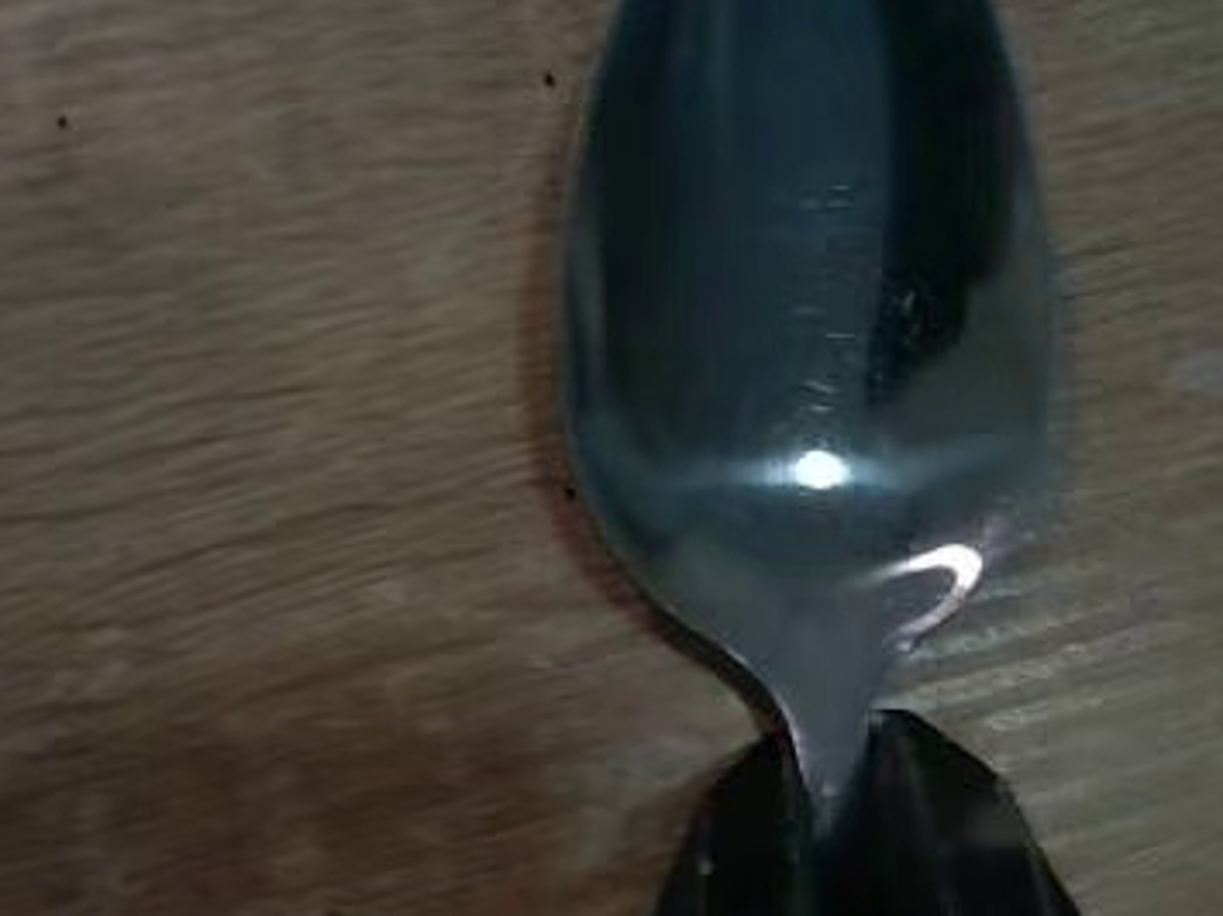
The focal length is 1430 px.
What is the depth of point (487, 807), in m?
0.103
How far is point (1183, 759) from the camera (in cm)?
10.6
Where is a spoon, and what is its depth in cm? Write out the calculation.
Position in the image: (804, 235)
Endpoints: (568, 309), (1053, 320)
Span in the image = √((1053 - 568)² + (320 - 309)²) = 485 px
Actual span ≈ 3.6 cm
Depth = focal length × actual span / span in the image = 1430 × 3.6 / 485 = 10.6 cm
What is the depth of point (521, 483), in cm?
11.2
